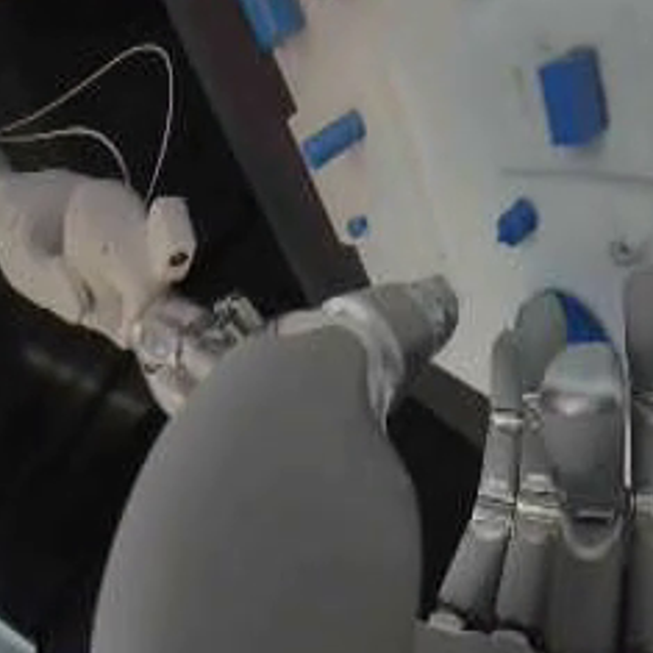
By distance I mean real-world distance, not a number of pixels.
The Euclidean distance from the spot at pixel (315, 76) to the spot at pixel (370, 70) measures 7.2 cm.
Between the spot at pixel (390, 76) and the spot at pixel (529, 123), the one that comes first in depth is the spot at pixel (529, 123).
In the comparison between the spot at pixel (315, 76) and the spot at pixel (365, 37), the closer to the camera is the spot at pixel (365, 37).
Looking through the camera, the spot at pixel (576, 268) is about 14.6 cm away.
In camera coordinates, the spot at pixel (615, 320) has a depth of 13.7 cm.
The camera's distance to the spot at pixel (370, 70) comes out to 20.2 cm.
